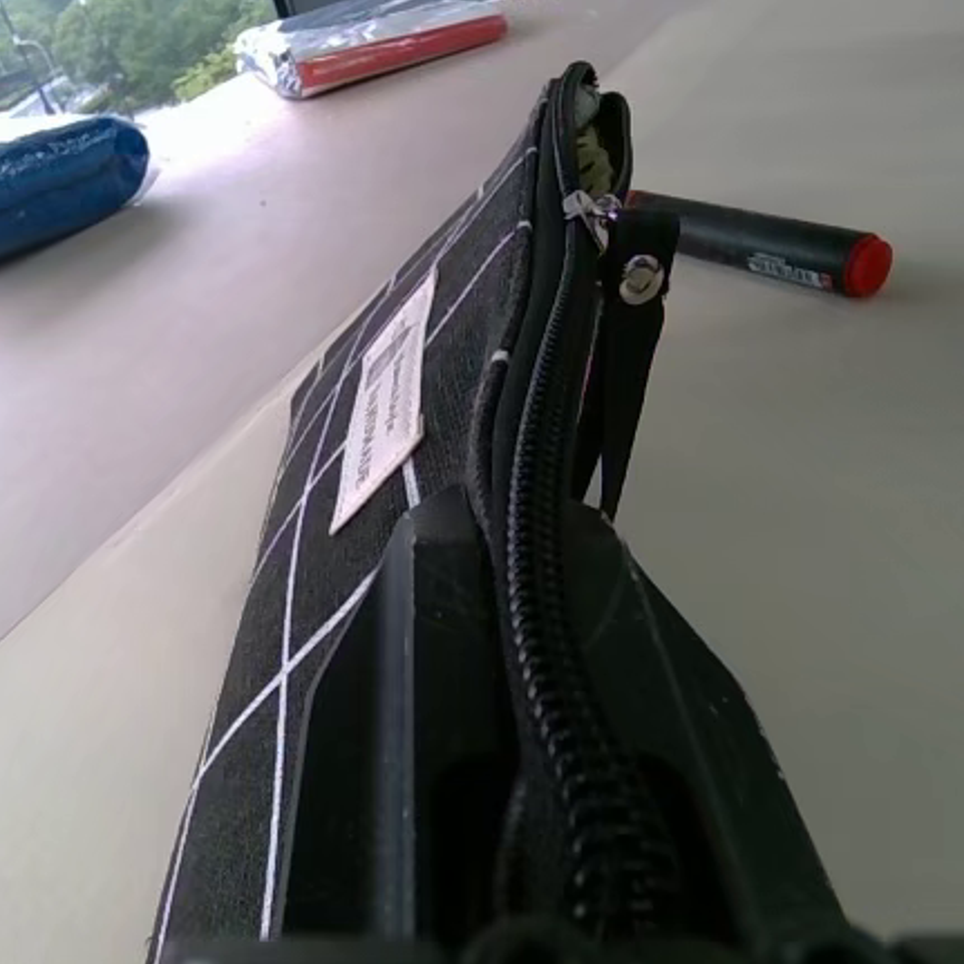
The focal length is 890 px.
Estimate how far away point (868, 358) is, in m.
0.227
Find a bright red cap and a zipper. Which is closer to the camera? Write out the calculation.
Bright red cap: pixel (871, 262), depth: about 24.1 cm
Zipper: pixel (622, 862), depth: about 6.2 cm
Compare the depths: 6.2 < 24.1
Closer: zipper
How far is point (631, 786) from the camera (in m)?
0.063
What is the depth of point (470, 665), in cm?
6.7
